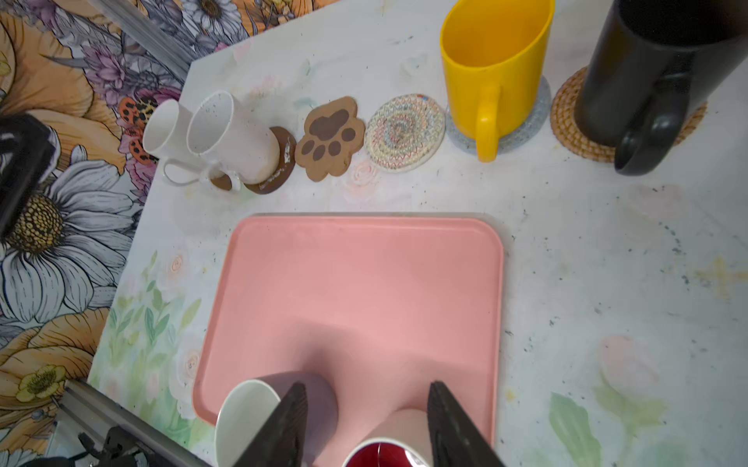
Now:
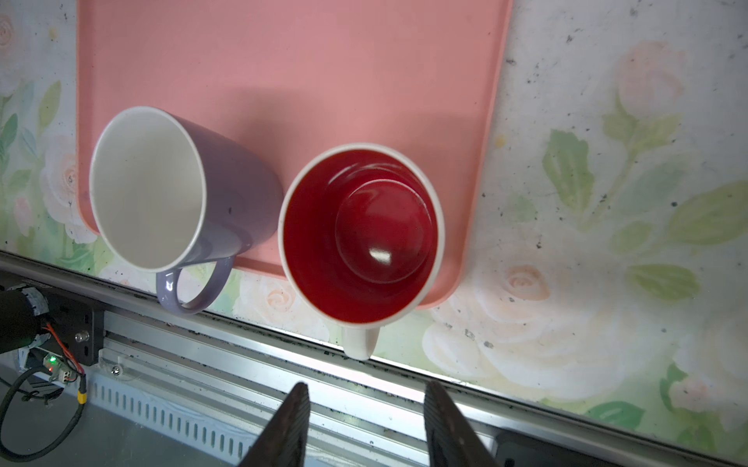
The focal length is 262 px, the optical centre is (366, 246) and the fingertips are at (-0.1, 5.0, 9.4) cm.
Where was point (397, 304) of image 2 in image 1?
out of view
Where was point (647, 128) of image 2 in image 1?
[636, 406]
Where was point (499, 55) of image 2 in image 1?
[498, 325]
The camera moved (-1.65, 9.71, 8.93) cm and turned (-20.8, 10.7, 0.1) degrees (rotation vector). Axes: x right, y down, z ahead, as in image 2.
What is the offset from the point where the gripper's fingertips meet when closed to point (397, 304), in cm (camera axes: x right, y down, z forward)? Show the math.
In image 1: out of view, so can't triangulate
Depth ≈ 14.0 cm
Right of the camera ≈ 1.7 cm
Down from the camera ≈ 2.9 cm
From the fingertips = (right, down, depth) - fingertips = (1.7, 2.9, 14.0) - (-0.1, 5.0, 9.4) = (1.8, -2.1, 4.6) cm
Is that point where the fingertips would close? no
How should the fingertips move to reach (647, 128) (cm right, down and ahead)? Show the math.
In image 1: (636, 406)
Lens distortion: small, but non-square pixels can throw off triangulation
Depth ≈ 16.3 cm
Right of the camera ≈ 17.5 cm
Down from the camera ≈ -7.0 cm
From the fingertips = (right, down, depth) - fingertips = (17.5, -7.0, 16.3) - (-0.1, 5.0, 9.4) = (17.6, -12.0, 6.9) cm
Is that point where the fingertips would close? no
